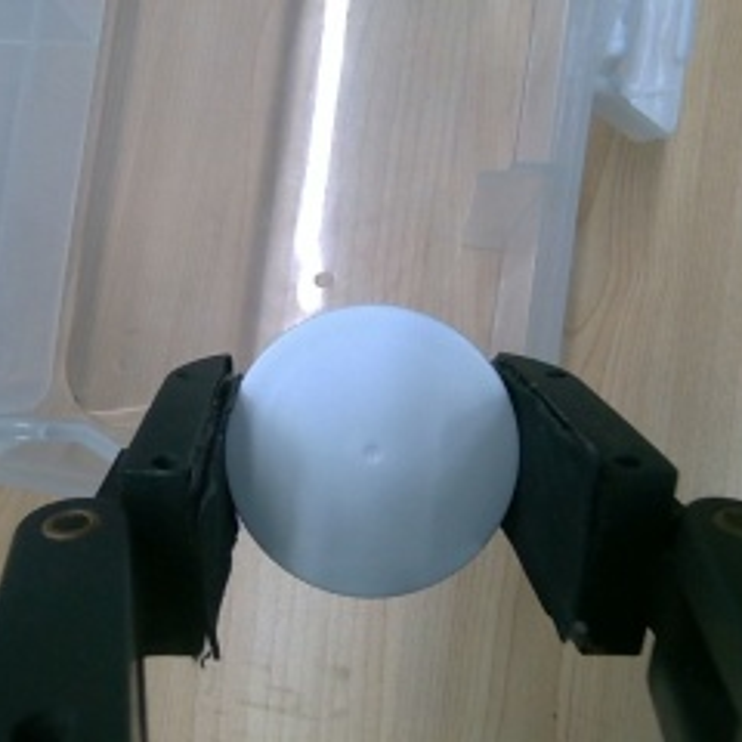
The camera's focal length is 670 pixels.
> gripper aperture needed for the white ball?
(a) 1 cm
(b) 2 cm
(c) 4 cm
c
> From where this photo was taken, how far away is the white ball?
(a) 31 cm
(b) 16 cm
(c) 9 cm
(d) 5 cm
c
